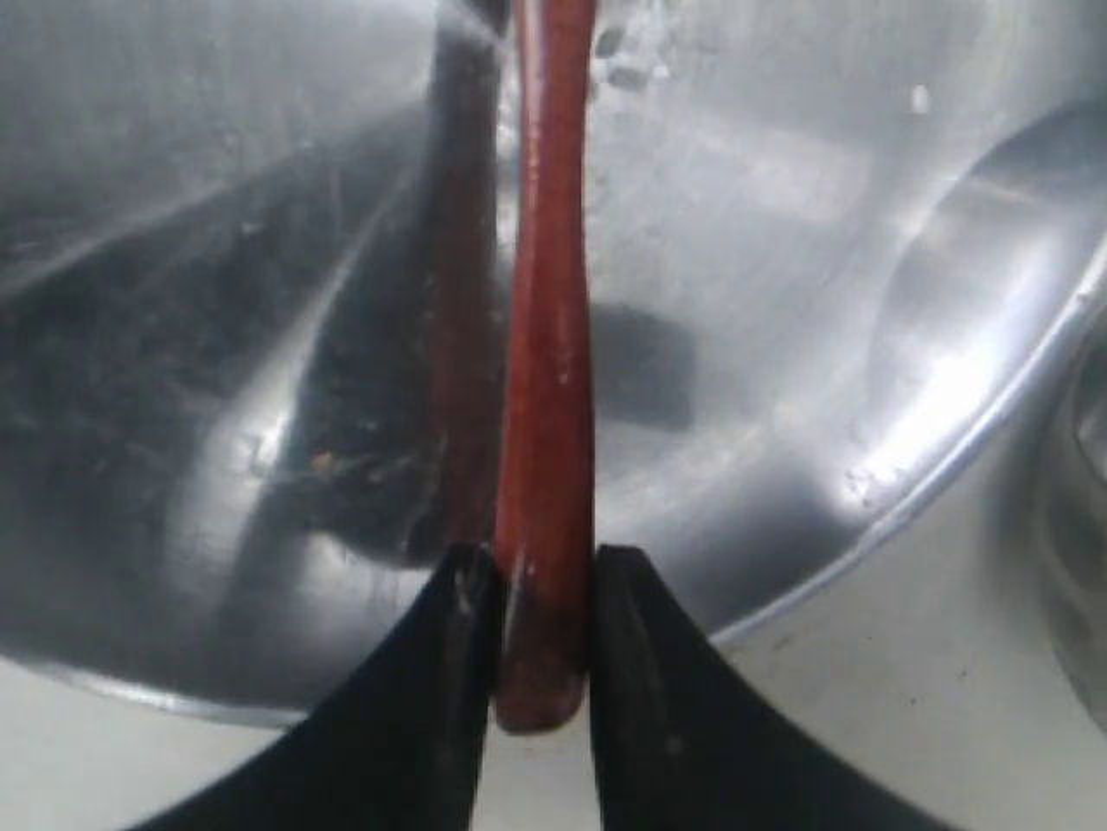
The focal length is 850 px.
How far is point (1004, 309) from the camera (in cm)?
14.1
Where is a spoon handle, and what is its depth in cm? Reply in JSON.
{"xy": [543, 506], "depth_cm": 10.5}
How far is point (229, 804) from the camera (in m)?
0.061
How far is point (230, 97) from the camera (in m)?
0.106
